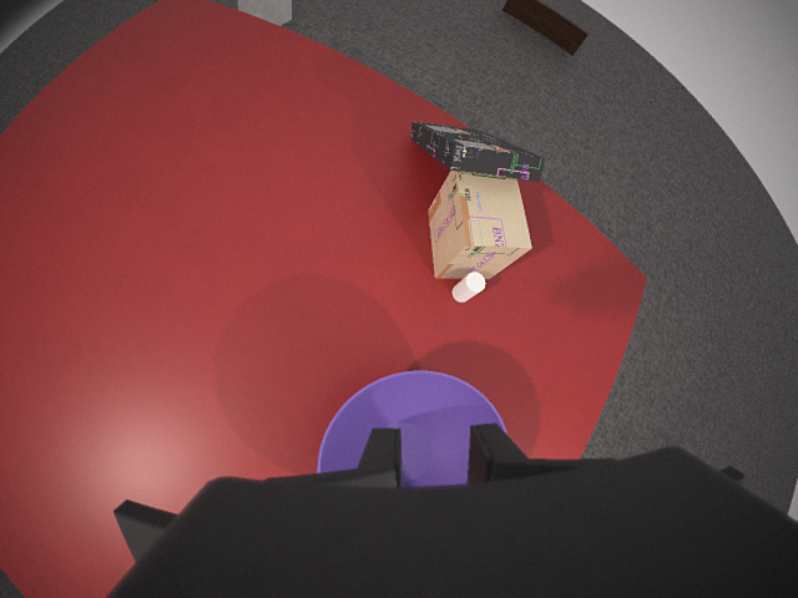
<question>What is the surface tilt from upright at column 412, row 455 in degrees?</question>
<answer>90</answer>
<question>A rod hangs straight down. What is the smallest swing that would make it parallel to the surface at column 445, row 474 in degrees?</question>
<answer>42</answer>
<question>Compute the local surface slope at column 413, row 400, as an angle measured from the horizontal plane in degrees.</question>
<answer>52</answer>
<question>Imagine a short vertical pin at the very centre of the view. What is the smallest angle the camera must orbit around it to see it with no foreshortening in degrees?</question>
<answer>72</answer>
